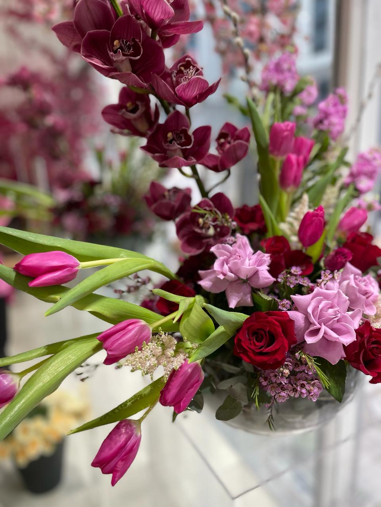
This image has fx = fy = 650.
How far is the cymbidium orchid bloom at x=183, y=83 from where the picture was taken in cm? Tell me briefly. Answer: Somewhere near 60.5 centimeters.
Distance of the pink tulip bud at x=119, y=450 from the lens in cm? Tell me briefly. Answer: 59.3 centimeters.
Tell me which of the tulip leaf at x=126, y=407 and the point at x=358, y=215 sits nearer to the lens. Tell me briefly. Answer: Should be the tulip leaf at x=126, y=407.
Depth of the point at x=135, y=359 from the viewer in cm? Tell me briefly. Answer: Somewhere near 57.4 centimeters.
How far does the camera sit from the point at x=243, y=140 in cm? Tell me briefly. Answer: Depth: 69.8 centimeters.
